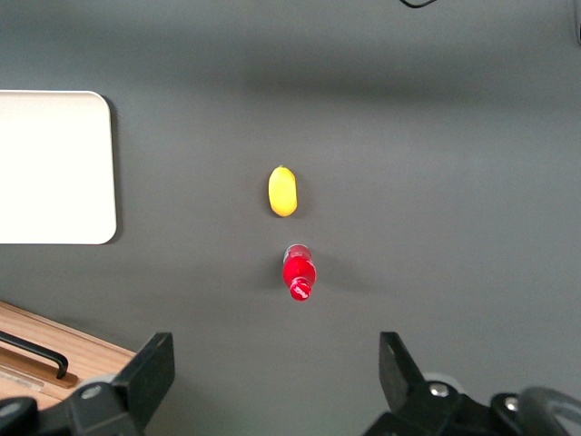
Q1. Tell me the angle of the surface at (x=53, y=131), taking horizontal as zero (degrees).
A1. 1

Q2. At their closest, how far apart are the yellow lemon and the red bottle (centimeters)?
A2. 5.2

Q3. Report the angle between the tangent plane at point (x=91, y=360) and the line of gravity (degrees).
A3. 5

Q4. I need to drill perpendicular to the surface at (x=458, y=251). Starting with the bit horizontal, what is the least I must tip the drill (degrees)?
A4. 90

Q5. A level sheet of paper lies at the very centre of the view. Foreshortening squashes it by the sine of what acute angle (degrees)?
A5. 84

